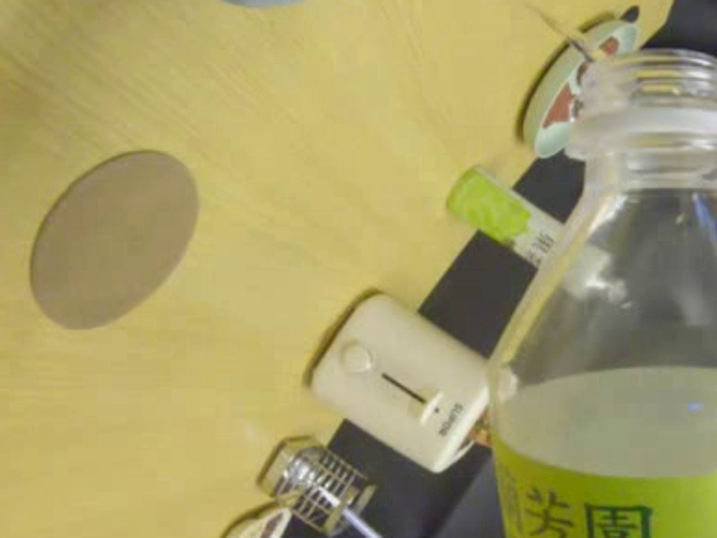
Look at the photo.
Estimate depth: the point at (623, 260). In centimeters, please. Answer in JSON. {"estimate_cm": 8.6}
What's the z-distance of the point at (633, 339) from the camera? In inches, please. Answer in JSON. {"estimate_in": 3.1}
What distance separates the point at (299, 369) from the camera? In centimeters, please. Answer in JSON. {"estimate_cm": 66.8}
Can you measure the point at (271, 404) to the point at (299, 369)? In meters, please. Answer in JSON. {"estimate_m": 0.055}
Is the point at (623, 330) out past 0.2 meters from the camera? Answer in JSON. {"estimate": false}
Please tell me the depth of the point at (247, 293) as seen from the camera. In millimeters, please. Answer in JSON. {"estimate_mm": 500}
